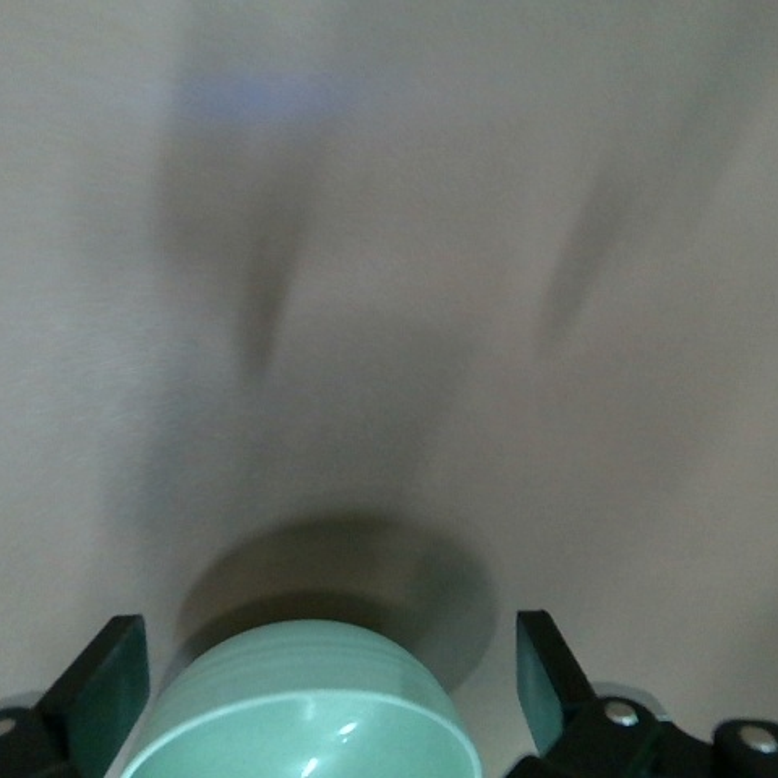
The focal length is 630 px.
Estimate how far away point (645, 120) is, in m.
0.18
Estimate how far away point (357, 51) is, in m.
0.17
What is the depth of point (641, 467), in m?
0.24
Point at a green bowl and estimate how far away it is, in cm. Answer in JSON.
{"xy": [360, 717], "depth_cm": 26.0}
